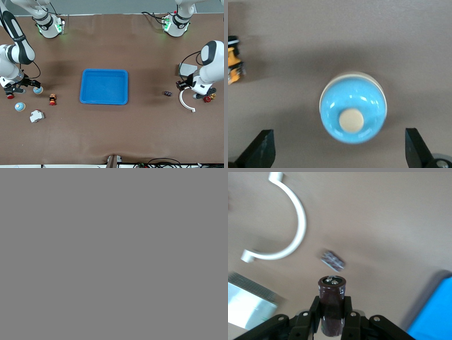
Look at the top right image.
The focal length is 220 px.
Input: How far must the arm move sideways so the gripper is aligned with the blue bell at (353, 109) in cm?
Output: Should be 1.0 centimeters right.
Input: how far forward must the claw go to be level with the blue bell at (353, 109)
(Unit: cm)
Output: Something like 2.0 centimeters.
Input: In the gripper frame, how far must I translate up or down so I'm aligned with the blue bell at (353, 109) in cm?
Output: You need 1.1 centimeters up.
